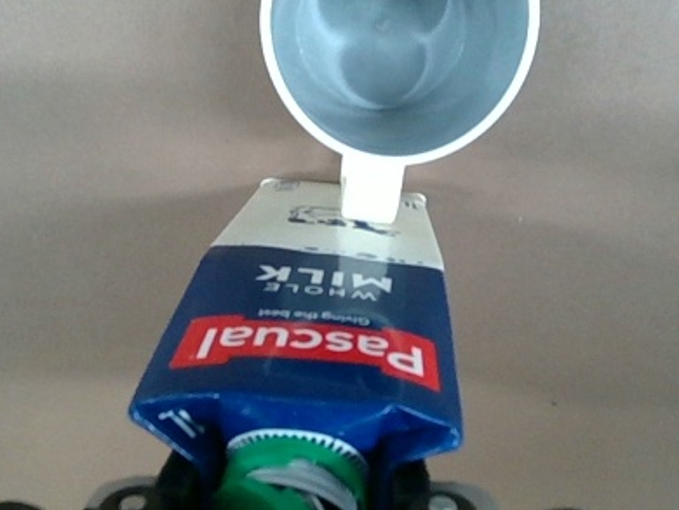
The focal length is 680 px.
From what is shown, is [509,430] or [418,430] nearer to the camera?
[418,430]

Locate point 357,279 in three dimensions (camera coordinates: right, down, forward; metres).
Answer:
(0.005, 0.006, 0.180)

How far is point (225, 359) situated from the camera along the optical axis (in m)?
0.141

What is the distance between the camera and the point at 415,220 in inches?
8.99

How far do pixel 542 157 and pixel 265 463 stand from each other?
0.698 ft

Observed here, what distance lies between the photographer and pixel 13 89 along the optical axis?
0.950ft

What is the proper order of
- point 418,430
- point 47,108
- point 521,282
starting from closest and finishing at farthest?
1. point 418,430
2. point 47,108
3. point 521,282

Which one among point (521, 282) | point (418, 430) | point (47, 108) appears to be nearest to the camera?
point (418, 430)

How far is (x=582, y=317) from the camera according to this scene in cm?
32.2

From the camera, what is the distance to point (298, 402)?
129 mm

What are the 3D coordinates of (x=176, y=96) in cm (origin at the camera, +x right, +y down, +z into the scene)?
(-7.1, -6.9, 29.0)

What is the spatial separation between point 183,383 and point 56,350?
0.745 feet

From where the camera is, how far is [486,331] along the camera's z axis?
326 millimetres

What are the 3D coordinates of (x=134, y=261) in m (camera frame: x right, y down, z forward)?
(-0.095, 0.003, 0.316)

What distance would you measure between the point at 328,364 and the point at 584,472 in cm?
26.3

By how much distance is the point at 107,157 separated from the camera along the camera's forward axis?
0.299 meters

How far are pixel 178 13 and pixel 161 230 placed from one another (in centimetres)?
9.7

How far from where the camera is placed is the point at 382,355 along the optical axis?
0.146 metres

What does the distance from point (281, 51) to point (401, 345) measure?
0.109 metres

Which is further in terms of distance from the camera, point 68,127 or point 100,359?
point 100,359

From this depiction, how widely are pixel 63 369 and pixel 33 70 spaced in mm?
145

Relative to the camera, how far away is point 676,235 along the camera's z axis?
308mm
